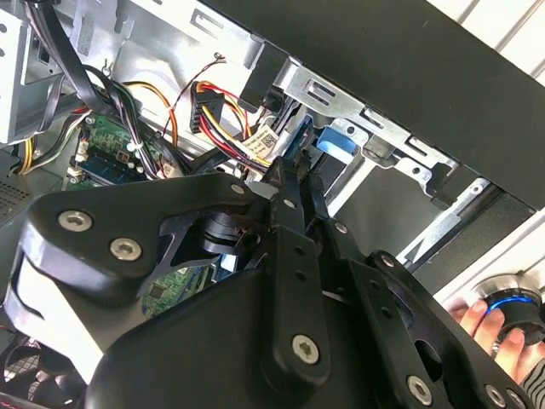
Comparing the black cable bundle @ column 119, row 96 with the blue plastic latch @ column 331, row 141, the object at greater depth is the black cable bundle.
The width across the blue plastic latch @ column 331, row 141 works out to 10 mm.
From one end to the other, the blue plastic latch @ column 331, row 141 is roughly 16 mm.
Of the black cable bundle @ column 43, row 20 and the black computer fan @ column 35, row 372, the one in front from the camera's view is the black cable bundle.
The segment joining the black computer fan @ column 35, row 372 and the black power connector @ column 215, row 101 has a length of 341 mm.
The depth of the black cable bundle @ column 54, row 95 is 221 mm.
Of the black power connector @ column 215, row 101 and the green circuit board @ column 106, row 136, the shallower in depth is the black power connector.
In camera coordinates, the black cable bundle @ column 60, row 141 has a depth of 316 mm.
